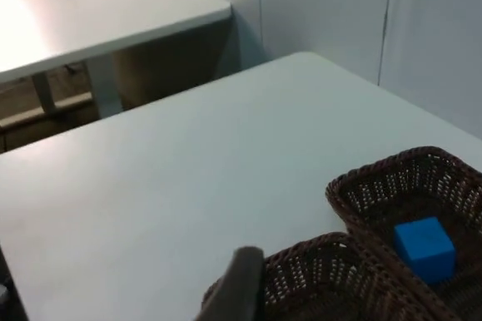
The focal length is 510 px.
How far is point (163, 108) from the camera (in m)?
0.93
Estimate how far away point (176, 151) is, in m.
0.82
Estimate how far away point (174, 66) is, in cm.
150.2
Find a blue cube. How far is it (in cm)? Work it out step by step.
Position in the image: (422, 244)
Edge pixels: (416, 221), (436, 282)
Size in the image = √((436 - 416)² + (282 - 221)²) = 64 px
Actual size ≈ 7.0 cm
Distance from the camera = focal length · actual size / size in the image = 510 · 7.0 / 64 = 55.8 cm
